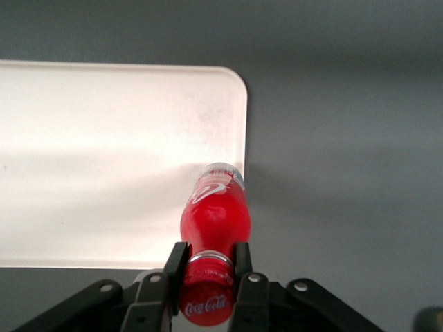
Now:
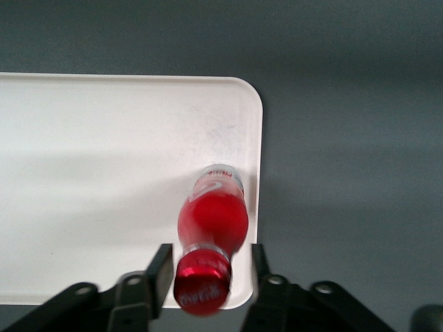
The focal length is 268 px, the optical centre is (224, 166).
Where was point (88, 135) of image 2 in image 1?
[94, 117]
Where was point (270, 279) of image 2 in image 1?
on the gripper
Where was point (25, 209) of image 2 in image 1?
[38, 183]
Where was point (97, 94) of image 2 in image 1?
[102, 81]
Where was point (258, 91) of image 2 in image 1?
[243, 79]
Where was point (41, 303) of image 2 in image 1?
[52, 267]
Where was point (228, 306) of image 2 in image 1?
hidden
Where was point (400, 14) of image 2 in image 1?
[366, 14]
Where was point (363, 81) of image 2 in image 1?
[335, 72]
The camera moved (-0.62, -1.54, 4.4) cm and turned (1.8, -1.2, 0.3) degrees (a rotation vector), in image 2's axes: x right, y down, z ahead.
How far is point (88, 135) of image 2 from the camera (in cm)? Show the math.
In image 1: (94, 117)
Lens distortion: small
With the camera's turn undone = (94, 117) rotated by (-1.8, 1.2, -0.3) degrees = (101, 127)
Shift in x = 101 − 88 = 13 px
Pixels from centre = 101 − 224 = -123 px
Depth = (focal length × move right − pixels from centre × move ahead) ÷ shift = (268 × (-0.62) − (-123) × 4.4) ÷ 13 = (-166.16 − (-541.2)) ÷ 13 = 375.04 ÷ 13 = 28.8 cm
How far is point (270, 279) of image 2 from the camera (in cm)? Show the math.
In image 1: it moves with the camera, so can't triangulate
Estimated depth ≈ 10.6 cm
